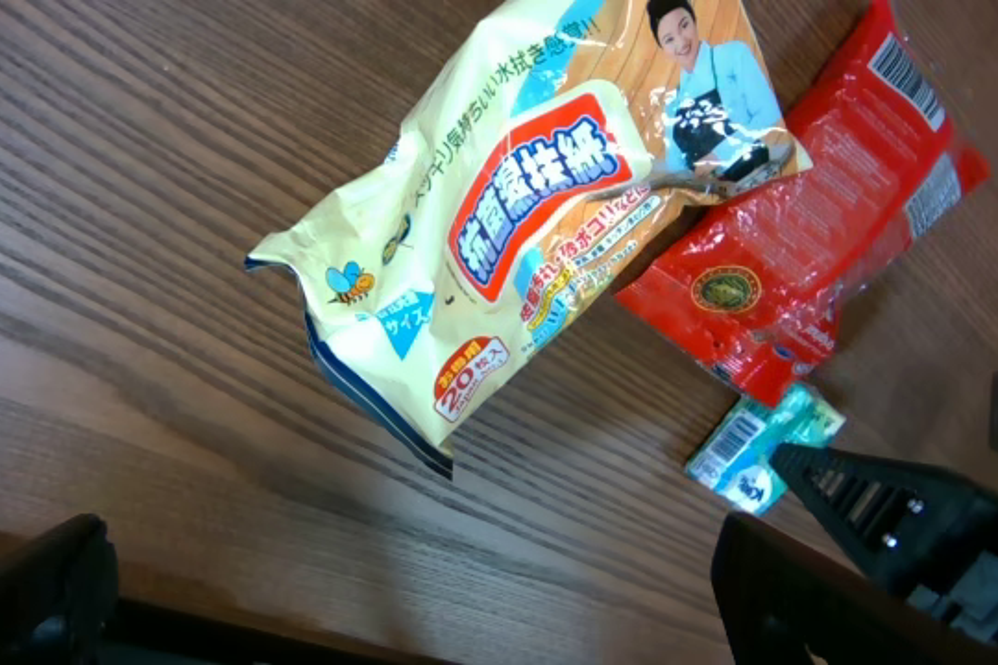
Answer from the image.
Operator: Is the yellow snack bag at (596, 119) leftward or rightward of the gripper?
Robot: Right
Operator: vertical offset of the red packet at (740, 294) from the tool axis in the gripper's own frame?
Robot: 3.1 cm down
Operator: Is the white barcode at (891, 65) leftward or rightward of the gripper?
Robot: Right
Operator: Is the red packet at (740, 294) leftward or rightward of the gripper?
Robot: Right
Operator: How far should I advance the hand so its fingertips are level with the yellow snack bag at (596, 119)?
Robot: Around 15.2 cm
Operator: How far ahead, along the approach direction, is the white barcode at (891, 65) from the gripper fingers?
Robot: Around 20.1 cm
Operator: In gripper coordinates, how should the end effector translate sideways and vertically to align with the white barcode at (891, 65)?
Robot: 19.9 cm right and 6.4 cm up
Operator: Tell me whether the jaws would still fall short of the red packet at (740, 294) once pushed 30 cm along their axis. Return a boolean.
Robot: False
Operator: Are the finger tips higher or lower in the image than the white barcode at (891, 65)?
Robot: Lower
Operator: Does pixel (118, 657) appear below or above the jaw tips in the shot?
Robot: Below
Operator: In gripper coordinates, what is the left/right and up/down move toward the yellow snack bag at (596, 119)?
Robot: 6.4 cm right and 4.8 cm up
